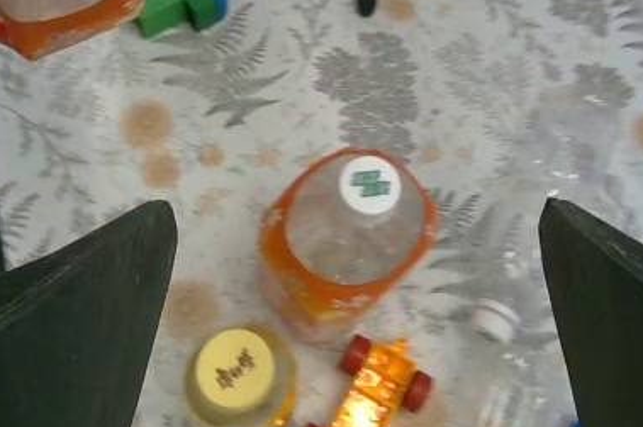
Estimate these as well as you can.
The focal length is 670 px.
Measured from the camera, the farther of the white cap seen at (369, 180) and the yellow cap seen at (236, 366) is the white cap.
For the yellow cap seen at (236, 366), the width is 2.9 centimetres.
The width across the white cap seen at (369, 180) works out to 2.9 centimetres.
The vector from the yellow cap seen at (236, 366) to the white cap seen at (369, 180) has a length of 10.1 centimetres.
